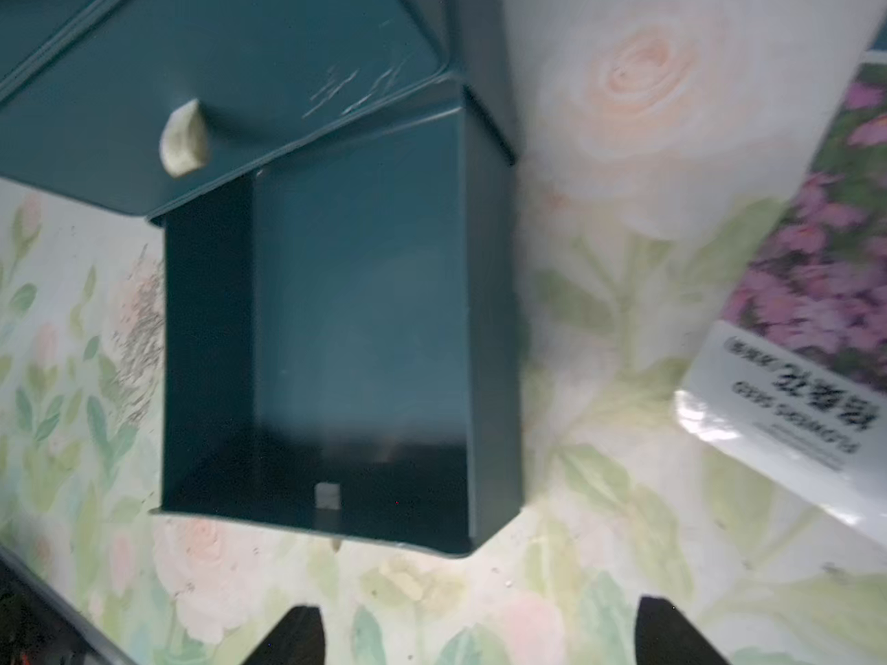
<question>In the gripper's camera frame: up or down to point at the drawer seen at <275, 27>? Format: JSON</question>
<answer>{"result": "up"}</answer>
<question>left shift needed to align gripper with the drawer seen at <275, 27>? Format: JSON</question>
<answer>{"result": true}</answer>
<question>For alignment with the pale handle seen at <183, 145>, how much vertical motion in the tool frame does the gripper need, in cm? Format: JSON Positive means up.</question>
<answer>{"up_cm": 7.7}</answer>
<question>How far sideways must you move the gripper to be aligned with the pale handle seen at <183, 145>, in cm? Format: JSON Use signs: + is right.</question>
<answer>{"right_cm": -10.1}</answer>
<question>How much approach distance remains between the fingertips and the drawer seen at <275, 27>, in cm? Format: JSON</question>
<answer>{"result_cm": 10.3}</answer>
